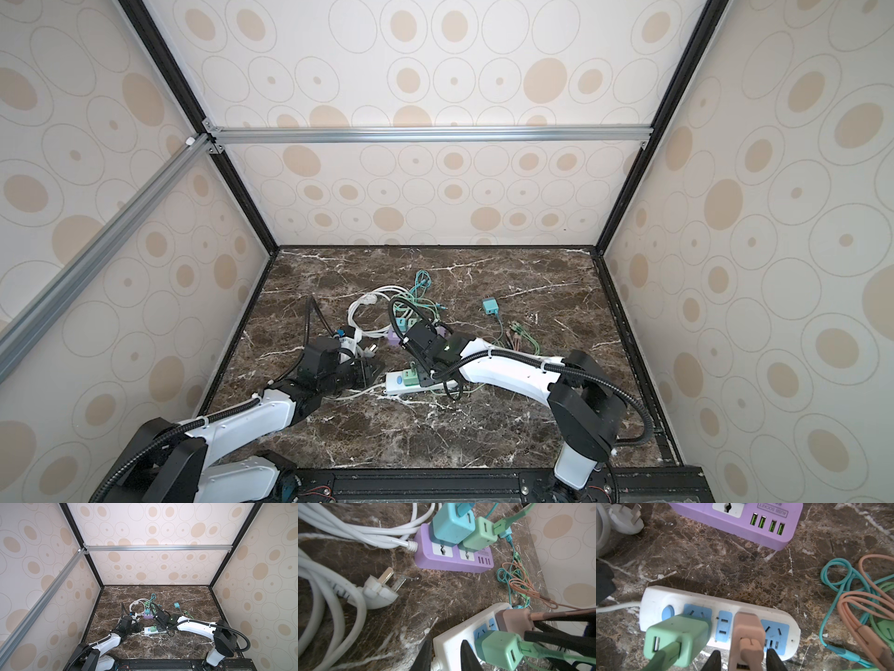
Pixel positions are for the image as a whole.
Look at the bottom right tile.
<question>How much farther forward along the tool axis is the seated pink plug at 746,629 than the fingertips? Reply in plain English.</question>
<answer>0.6 centimetres more.</answer>
<question>What move in the plane at right angles to the fingers makes the tool tip face the seated pink plug at 746,629 head-on? Reply in plain English.</question>
<answer>Jog 0.3 centimetres right and 2.0 centimetres up.</answer>
